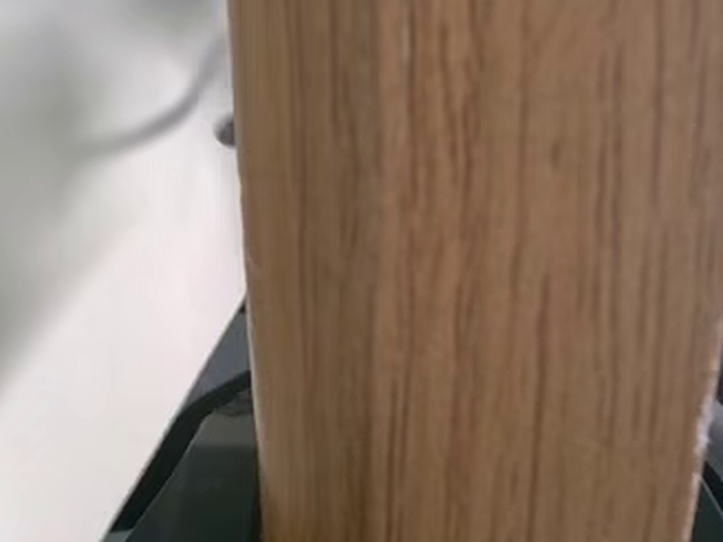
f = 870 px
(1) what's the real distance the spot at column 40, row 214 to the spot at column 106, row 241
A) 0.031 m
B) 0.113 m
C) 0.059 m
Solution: A) 0.031 m
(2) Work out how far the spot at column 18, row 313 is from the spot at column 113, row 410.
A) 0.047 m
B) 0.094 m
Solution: A) 0.047 m
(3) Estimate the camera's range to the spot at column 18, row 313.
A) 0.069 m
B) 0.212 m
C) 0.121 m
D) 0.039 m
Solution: B) 0.212 m
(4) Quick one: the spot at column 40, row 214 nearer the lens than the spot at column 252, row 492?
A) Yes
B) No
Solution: B) No
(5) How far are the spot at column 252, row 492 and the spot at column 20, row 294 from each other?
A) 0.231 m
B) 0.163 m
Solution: B) 0.163 m
